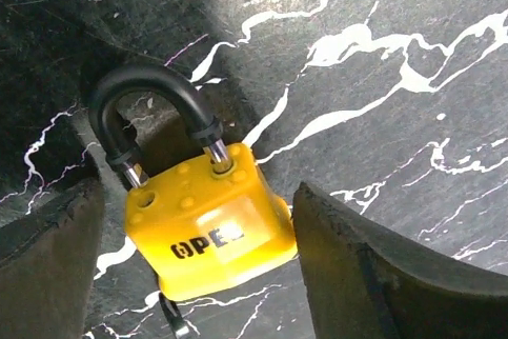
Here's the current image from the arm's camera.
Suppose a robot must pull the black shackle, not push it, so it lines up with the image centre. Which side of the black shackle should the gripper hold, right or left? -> Right
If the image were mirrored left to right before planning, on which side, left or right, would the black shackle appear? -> Right
